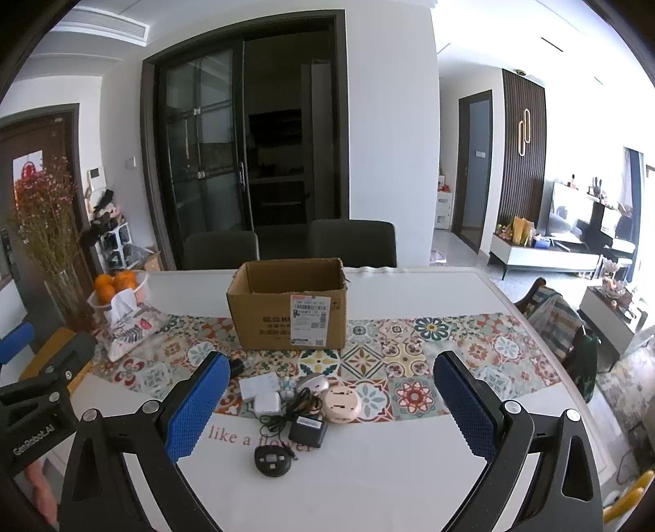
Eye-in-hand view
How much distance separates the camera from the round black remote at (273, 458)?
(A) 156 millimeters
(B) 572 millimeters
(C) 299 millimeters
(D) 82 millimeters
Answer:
(C)
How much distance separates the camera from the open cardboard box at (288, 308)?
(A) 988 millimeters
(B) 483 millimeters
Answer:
(B)
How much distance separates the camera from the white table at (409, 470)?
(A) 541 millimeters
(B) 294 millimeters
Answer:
(B)
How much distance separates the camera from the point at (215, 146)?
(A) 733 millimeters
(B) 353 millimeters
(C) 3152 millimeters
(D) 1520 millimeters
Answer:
(D)
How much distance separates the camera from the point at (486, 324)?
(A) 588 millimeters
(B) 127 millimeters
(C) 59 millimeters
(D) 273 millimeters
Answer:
(A)
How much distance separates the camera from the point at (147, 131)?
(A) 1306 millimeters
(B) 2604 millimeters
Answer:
(A)
